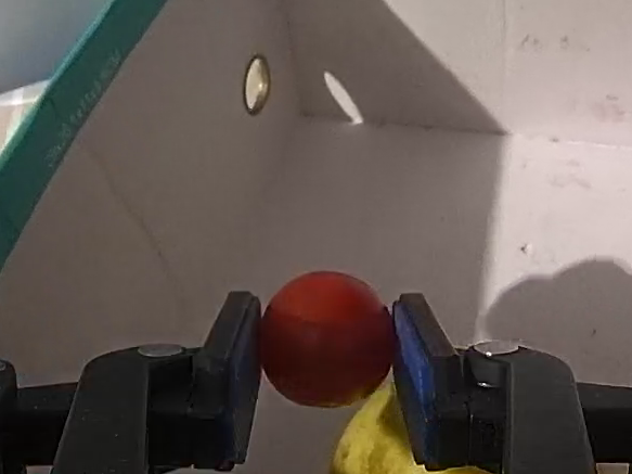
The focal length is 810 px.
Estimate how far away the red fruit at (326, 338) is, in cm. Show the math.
Physical size ~ 2.3 cm
Edge pixels: (326, 271), (326, 406)
Apparent size = 406 - 271 = 135 px
Distance = focal length * physical size / apparent size = 810 * 2.3 / 135 = 13.8 cm
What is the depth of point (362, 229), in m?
0.262
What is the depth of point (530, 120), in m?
0.274
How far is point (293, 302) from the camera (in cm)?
13.3
